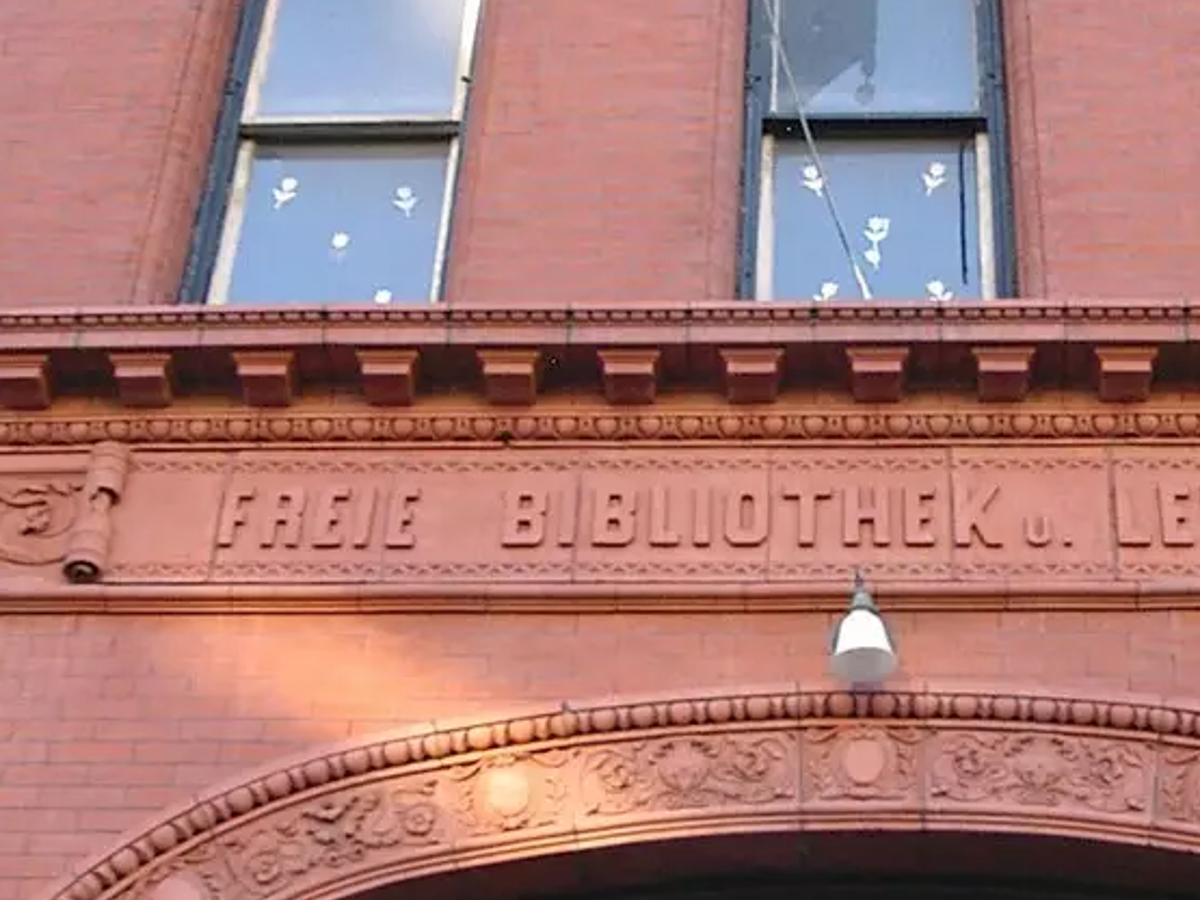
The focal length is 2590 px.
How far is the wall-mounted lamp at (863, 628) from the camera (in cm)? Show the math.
Opposite edges: (853, 585), (886, 685)
Actual size ≈ 34.2 cm
Apparent size = √((886 - 853)² + (685 - 585)²) = 105 px
Distance = focal length × actual size / apparent size = 2590 × 34.2 / 105 = 843.6 cm
